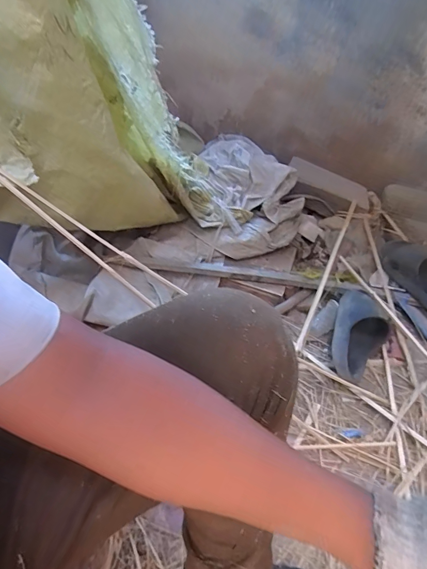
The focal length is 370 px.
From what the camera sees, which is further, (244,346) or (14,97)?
(14,97)

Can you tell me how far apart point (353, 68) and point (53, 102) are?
0.83 m

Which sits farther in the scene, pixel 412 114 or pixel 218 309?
pixel 412 114

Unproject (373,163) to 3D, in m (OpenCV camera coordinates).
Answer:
(0.491, -0.370, 1.161)

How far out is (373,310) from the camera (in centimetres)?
83.3

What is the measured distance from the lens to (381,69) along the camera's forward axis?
102.3 cm

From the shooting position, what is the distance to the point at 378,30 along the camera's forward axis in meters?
0.97

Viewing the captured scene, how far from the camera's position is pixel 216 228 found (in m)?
0.97

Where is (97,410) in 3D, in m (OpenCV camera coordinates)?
(-0.068, 0.074, 0.217)

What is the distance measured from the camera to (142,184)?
29.19 inches

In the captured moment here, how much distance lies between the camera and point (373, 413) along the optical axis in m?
0.76

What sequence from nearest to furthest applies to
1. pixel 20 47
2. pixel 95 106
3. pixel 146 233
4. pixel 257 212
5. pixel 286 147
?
pixel 20 47, pixel 95 106, pixel 146 233, pixel 257 212, pixel 286 147

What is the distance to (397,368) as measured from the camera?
33.66 inches

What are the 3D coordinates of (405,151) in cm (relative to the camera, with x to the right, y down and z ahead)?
(57.2, -39.4, 112.5)

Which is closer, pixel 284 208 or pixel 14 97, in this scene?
pixel 14 97

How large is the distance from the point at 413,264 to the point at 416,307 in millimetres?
113

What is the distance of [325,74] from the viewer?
104.8 centimetres

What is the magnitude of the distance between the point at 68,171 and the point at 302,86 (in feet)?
2.54

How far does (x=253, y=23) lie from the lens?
3.387 feet

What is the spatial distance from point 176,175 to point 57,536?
70.7cm

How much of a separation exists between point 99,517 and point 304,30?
1146 millimetres

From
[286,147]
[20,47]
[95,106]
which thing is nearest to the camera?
[20,47]

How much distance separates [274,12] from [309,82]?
0.20 metres
